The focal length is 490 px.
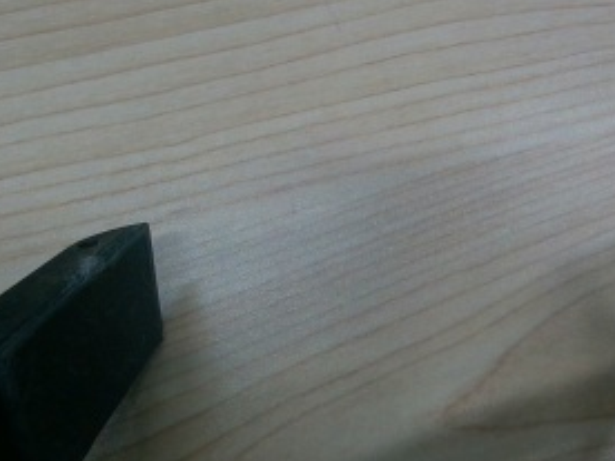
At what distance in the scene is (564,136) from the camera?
11.7 cm

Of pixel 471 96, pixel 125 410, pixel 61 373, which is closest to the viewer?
pixel 61 373

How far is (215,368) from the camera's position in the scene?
0.103 m

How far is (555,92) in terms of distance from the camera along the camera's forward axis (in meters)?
0.123

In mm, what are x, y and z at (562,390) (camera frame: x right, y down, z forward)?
(52, 33, 94)

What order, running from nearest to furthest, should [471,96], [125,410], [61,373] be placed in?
[61,373], [125,410], [471,96]

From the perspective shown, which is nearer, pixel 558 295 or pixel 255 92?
pixel 558 295

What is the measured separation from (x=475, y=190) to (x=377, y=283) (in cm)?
3.4

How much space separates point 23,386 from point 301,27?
11.4 cm

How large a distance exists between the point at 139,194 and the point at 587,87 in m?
0.119

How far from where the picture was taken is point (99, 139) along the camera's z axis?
12.9 centimetres

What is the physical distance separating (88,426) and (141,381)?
3.1cm

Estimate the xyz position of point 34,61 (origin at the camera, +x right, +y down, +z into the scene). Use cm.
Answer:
(-7.6, -4.7, 14.2)

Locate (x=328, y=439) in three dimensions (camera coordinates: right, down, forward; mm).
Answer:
(4, 41, 95)

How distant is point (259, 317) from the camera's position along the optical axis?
0.350 ft

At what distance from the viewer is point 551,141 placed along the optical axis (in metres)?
0.117

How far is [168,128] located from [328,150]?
0.139 feet

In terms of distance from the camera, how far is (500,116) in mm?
121

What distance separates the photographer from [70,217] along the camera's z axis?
0.121m

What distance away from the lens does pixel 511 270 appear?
0.344ft

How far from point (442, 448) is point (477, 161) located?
6.7 centimetres

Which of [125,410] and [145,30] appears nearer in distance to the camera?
[125,410]
